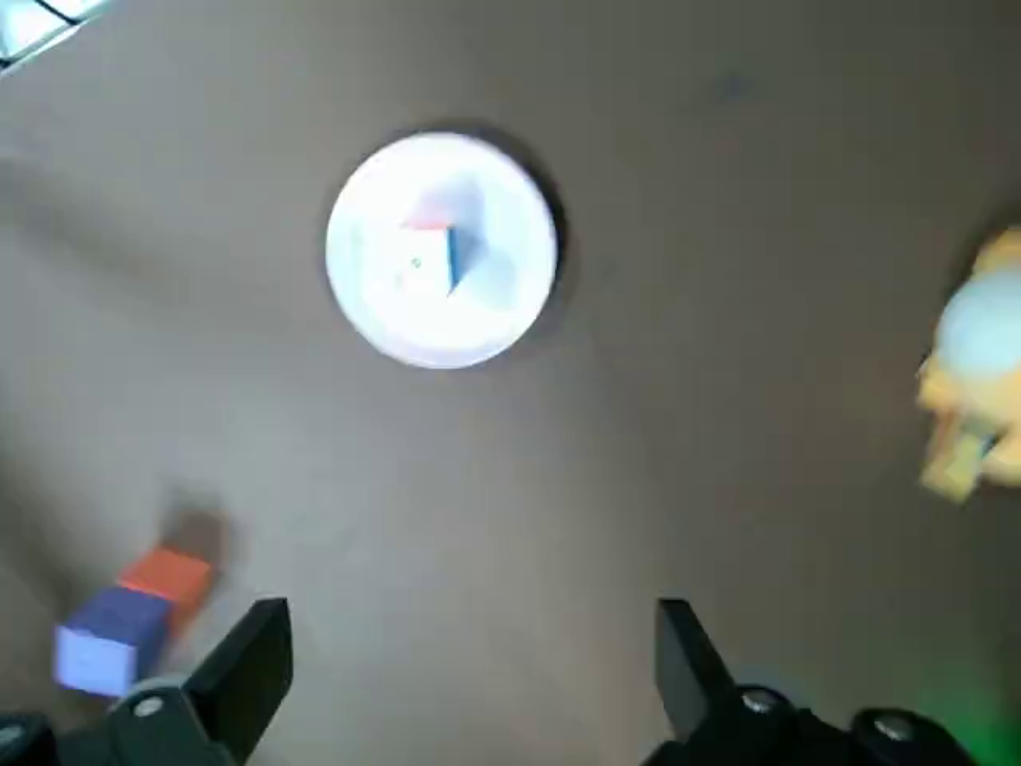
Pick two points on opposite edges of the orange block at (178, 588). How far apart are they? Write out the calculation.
Physical size: about 7.1 cm
Edges: (145, 557), (199, 607)
Size in the image = sqrt((199 - 145)^2 + (607 - 557)^2) = 74 px
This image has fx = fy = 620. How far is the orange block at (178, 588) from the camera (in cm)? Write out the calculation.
Depth = focal length * physical size / size in the image = 620 * 7.1 / 74 = 59.5 cm
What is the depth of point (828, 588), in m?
0.58
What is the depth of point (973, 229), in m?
0.49
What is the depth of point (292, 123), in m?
0.49
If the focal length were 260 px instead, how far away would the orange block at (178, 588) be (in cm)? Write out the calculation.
Depth = focal length * physical size / size in the image = 260 * 7.1 / 74 = 24.9 cm
